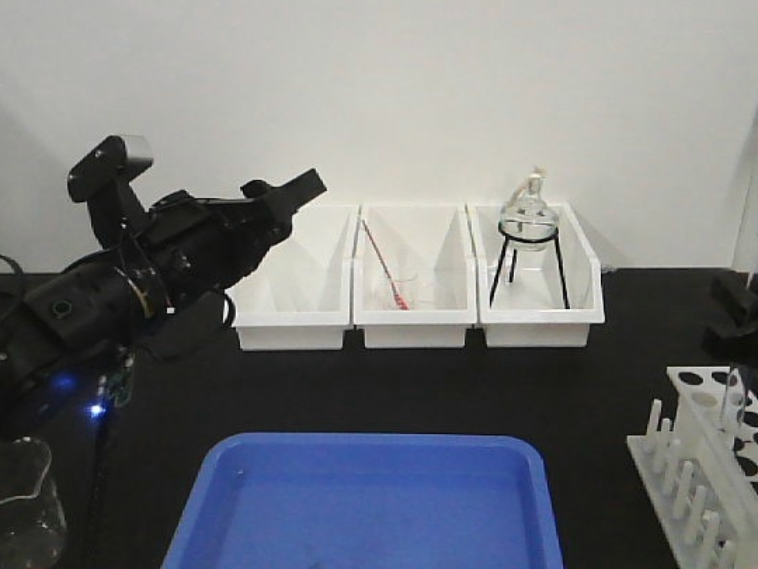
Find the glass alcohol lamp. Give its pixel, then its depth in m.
(529, 224), 0.936 m
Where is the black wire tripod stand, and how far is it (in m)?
(553, 239), 0.997 m
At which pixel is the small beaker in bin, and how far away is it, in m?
(407, 283), 1.020 m
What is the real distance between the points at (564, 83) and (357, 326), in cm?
44.3
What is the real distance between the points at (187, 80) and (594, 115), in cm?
57.5
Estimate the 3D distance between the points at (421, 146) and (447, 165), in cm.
4.6
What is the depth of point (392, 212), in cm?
103.4
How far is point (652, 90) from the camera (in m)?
0.978
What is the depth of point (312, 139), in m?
0.994
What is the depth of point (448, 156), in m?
1.010
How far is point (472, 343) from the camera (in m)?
0.889
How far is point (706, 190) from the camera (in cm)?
104.7
